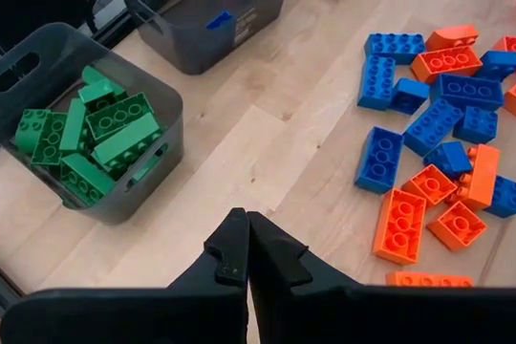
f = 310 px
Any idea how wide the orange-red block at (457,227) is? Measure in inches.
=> Best guess: 1.5 inches.
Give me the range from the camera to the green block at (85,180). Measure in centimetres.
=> About 30.6 centimetres.
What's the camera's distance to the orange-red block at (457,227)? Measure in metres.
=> Roughly 0.284 metres.
